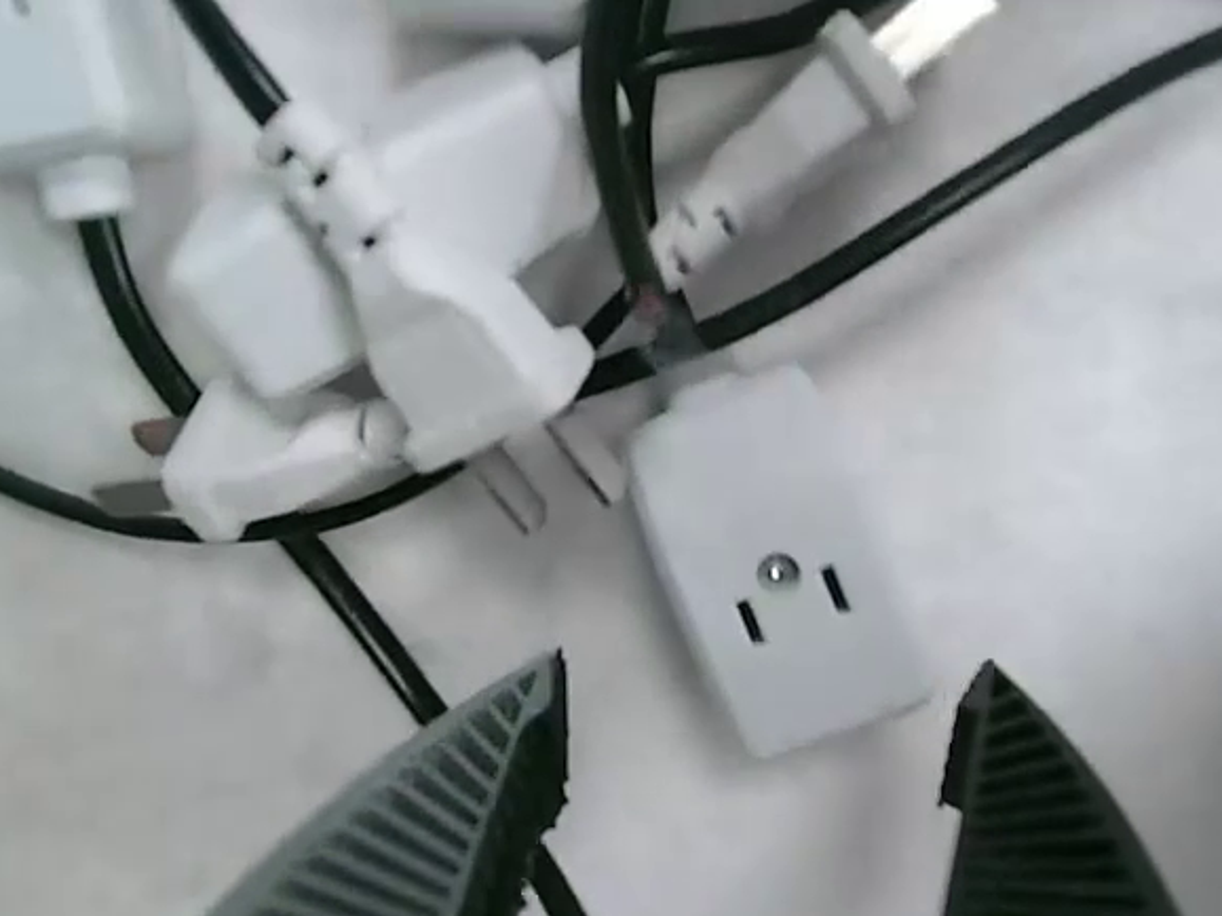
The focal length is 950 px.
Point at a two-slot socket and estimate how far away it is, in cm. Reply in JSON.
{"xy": [779, 575], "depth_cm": 13.2}
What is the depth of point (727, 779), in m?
0.158
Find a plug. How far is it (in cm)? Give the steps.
Pixel: (756, 532)
Edge pixels: (704, 382), (829, 734)
Apparent span = sqrt((829 - 704)^2 + (734 - 382)^2) = 374 px
Physical span: about 5.4 cm
Depth = focal length * physical span / apparent span = 950 * 5.4 / 374 = 13.7 cm
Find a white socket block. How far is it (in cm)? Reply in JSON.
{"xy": [58, 83], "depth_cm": 11.5}
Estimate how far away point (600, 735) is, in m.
0.157
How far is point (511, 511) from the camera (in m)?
0.142
